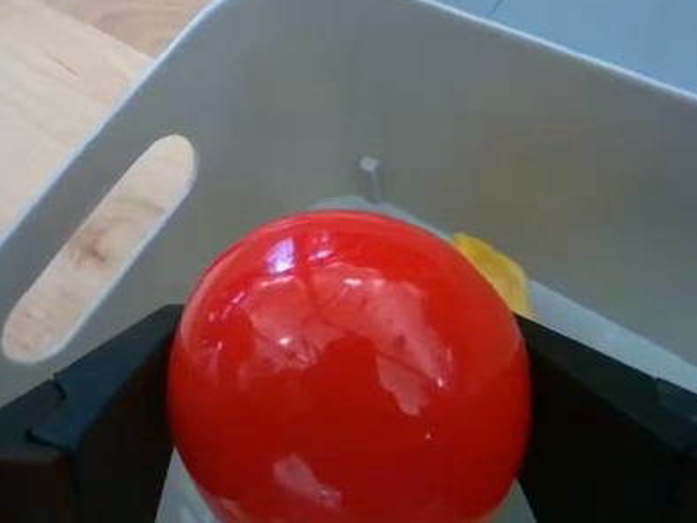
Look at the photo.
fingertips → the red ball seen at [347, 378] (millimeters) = 40
